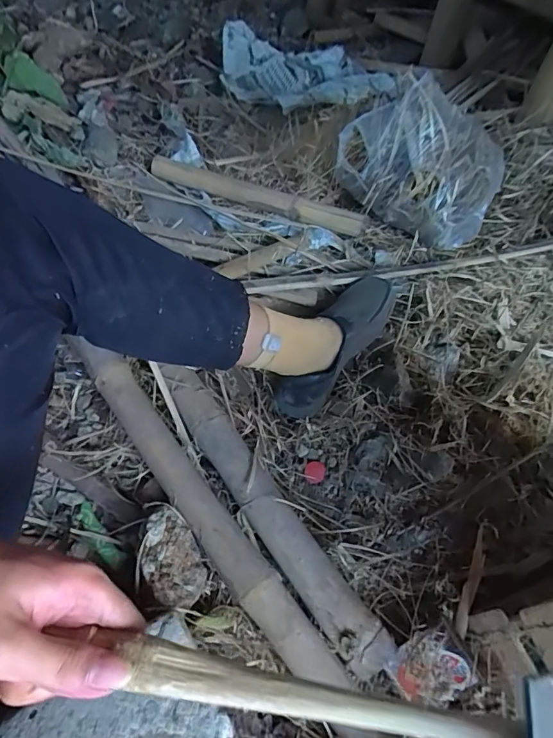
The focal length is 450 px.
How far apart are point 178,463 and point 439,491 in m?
0.36

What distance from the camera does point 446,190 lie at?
0.79 metres

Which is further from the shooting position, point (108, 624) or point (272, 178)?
point (272, 178)

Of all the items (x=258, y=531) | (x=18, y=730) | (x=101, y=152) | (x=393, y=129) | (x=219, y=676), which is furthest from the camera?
(x=101, y=152)

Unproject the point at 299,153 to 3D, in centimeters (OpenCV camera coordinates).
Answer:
(4.7, -43.2, 90.7)

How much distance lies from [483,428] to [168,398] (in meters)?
0.47

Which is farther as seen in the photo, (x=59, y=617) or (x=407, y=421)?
(x=407, y=421)

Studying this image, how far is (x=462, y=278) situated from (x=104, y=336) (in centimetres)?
59.9

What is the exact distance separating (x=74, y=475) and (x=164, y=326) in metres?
0.23

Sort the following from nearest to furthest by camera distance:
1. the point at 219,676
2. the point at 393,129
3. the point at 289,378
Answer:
the point at 219,676 < the point at 289,378 < the point at 393,129

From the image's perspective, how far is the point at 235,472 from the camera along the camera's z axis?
0.57m

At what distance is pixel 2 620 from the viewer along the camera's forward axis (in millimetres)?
200

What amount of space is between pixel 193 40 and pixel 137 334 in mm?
1267

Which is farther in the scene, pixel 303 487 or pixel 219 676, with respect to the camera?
pixel 303 487

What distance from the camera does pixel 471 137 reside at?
790 mm

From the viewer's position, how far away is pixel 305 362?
67.4cm

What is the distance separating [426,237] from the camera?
2.736 ft

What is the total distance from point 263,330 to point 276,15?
1.52 metres

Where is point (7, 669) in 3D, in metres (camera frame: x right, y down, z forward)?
(-0.117, 0.131, 0.197)

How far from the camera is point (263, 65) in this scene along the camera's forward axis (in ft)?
3.94

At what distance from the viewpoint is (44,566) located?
0.22 m

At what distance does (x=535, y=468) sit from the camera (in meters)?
0.65

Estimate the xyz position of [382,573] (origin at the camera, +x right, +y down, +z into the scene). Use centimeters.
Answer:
(13.0, 25.3, 56.1)
